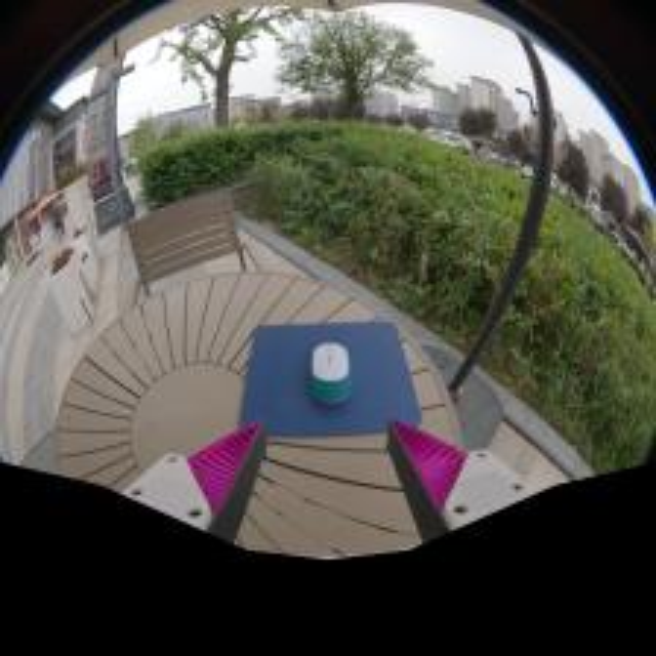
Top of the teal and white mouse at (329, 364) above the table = 4 cm
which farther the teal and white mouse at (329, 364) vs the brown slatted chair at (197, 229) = the brown slatted chair
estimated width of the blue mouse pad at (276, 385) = 25 cm
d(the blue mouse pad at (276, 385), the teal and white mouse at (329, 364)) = 9 cm
